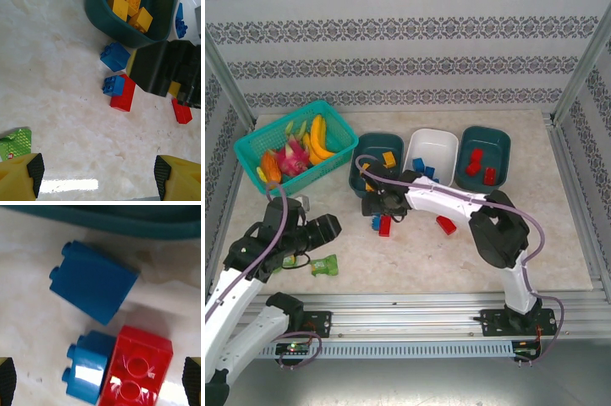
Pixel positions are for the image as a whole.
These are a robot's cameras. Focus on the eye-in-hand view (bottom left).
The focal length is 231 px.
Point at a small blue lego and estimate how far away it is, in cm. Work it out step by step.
Location: (89, 366)
Endpoints: (76, 397), (96, 331)
Size in the image = √((96 − 76)² + (397 − 331)²) = 69 px
Physical size ≈ 4.1 cm
Distance = focal length × physical size ÷ size in the image = 231 × 4.1 ÷ 69 = 13.7 cm
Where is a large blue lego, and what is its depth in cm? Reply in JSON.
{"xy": [94, 281], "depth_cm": 12.2}
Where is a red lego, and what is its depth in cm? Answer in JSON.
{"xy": [133, 382], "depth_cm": 13.2}
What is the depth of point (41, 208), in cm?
8.8
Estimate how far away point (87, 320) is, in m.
0.160
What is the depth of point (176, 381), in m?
0.149
